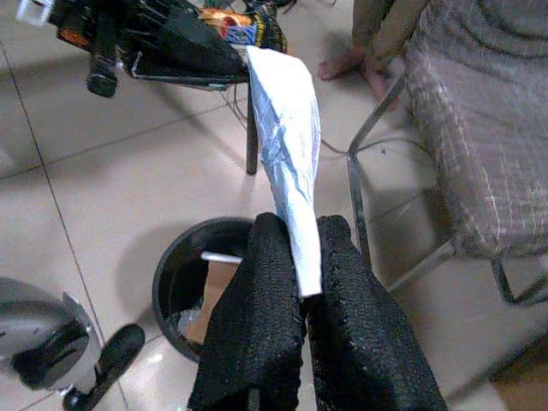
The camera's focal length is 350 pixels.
Q: How much is the distance from the paper scrap at (288, 149) to the point at (344, 148)? Roughly is fine. Use a full sentence.
A: The distance from the paper scrap at (288, 149) to the point at (344, 148) is 98 cm.
Q: How much is the distance from the point at (467, 81) to the white paper at (288, 110)? Roughly is fine. Use a full sentence.
A: The distance from the point at (467, 81) to the white paper at (288, 110) is 65 cm.
Q: How much is the distance from the point at (155, 391) to the point at (169, 152)? Roughly is fine. Use a full sentence.
A: The distance from the point at (155, 391) to the point at (169, 152) is 60 cm.
Q: How much is the distance from the point at (368, 62) to the point at (170, 125)? Roughly is fine. Use a full sentence.
A: The distance from the point at (368, 62) to the point at (170, 125) is 66 cm.
Q: Estimate the distance between the camera and the paper scrap at (288, 149). Roughly is fine. Use a full sentence.
A: From where the picture was taken, the paper scrap at (288, 149) is about 9 cm away.
Q: Find which of the point at (170, 125) and the point at (155, 391) lies farther from the camera. Use a full sentence.
A: Of the point at (170, 125) and the point at (155, 391), the one sitting further away is the point at (170, 125).
Q: Where along the depth axis is the white paper at (288, 110), counting from the camera? Roughly is fine. Use a full sentence.
A: The white paper at (288, 110) has a depth from the camera of 10 cm.
Q: Where along the depth axis is the point at (173, 271), counting from the camera? Roughly is fine. Use a full sentence.
A: The point at (173, 271) is at a depth of 60 cm.
